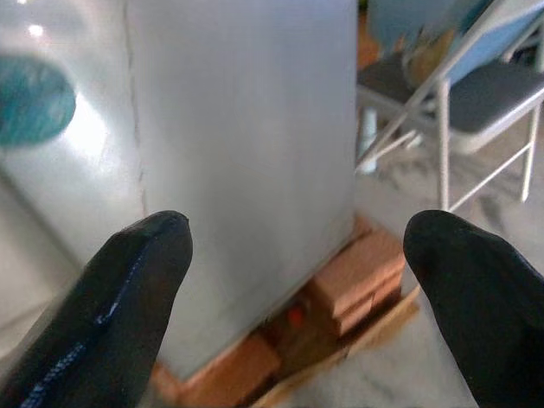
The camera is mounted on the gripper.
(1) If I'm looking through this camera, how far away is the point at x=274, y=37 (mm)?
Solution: 373 mm
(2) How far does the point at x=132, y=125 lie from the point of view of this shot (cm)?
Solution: 31.8 cm
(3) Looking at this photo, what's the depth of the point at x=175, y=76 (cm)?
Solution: 32.2 cm
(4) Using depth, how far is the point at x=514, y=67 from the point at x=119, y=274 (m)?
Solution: 1.051 m
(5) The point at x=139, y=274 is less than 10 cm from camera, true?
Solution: yes
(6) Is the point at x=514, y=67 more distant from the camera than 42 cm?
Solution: yes
